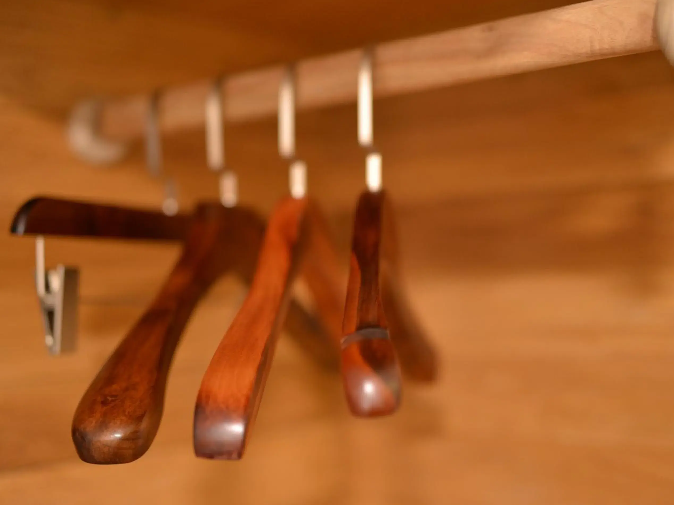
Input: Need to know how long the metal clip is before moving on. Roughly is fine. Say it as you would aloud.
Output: three inches
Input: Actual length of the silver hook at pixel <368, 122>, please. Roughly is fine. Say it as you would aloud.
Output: three inches
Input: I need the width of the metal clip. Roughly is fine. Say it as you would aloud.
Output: one inch
